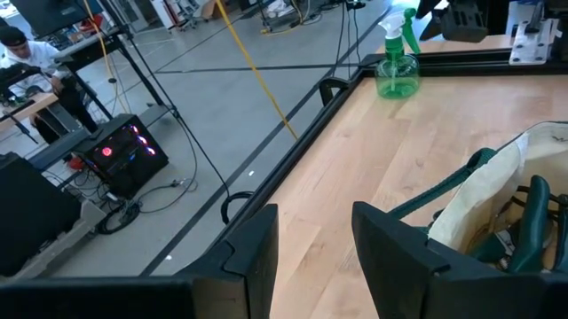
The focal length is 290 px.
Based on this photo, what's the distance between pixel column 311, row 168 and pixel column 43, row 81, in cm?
Approximately 271.4 centimetres.

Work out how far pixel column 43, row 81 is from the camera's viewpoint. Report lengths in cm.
Approximately 225.7 centimetres.

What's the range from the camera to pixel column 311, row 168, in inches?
Approximately 20.3 inches.

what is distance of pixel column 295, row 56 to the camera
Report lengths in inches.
Approximately 137.2 inches.

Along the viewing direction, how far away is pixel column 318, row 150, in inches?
Approximately 21.6 inches.

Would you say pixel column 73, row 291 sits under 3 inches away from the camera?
Yes.

